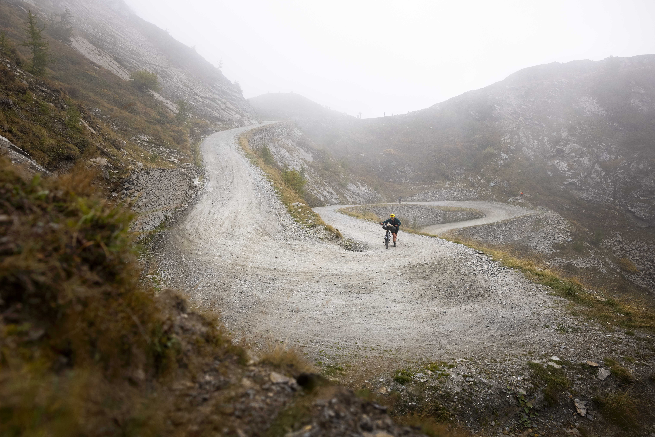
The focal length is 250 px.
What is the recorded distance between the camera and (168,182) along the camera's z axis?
51.4 ft

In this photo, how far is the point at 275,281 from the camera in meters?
8.91

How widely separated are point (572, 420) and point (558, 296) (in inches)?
210

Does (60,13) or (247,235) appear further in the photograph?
(60,13)

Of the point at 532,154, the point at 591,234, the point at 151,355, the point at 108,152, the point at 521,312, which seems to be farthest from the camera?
the point at 532,154

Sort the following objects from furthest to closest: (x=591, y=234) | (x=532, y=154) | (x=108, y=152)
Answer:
(x=532, y=154) > (x=591, y=234) > (x=108, y=152)

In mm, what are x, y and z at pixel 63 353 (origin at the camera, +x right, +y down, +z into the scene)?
(-2249, 1152, 2102)

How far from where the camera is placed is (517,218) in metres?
34.2

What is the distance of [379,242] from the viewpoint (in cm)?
1600

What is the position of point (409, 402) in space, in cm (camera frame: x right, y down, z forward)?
(165, 370, 496)

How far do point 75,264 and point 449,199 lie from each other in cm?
5487

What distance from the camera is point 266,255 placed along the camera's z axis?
11.0m

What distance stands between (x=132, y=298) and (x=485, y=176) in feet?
204

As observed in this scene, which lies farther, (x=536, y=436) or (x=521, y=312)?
(x=521, y=312)

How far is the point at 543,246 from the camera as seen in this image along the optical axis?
30.4m

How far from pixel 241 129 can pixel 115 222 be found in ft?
151

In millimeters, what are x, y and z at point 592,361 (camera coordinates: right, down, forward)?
(6272, 3379, 5840)

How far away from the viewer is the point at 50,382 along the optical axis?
170cm

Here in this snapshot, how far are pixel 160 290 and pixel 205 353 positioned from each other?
18.9 feet

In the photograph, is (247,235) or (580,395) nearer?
(580,395)

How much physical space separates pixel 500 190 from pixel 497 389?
5427 cm

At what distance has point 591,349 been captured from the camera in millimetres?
6207

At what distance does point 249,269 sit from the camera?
31.5 ft
